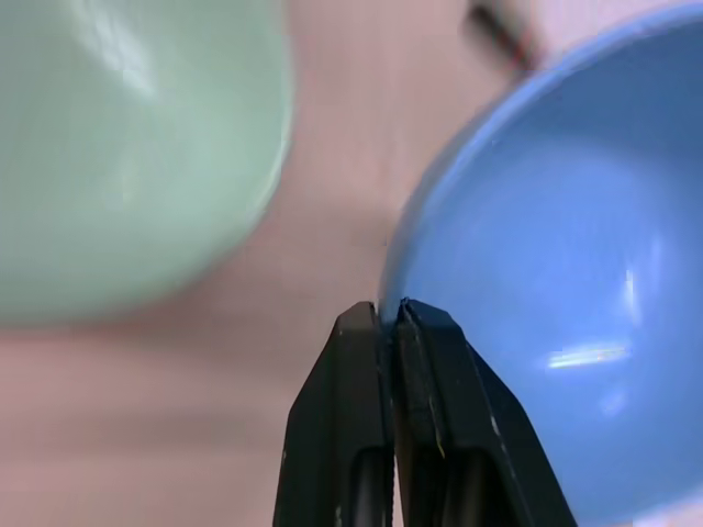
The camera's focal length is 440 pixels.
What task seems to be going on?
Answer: Grasping a bowl by its rim.
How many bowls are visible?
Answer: There are two bowls.
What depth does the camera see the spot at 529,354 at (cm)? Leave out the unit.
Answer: 14.0
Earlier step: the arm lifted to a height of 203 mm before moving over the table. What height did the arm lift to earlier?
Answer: 203 mm.
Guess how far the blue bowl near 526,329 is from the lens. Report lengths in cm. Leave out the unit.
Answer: 13.8
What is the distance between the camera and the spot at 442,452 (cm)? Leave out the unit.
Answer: 6.1
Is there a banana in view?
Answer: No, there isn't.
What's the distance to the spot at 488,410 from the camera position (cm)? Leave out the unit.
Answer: 6.4
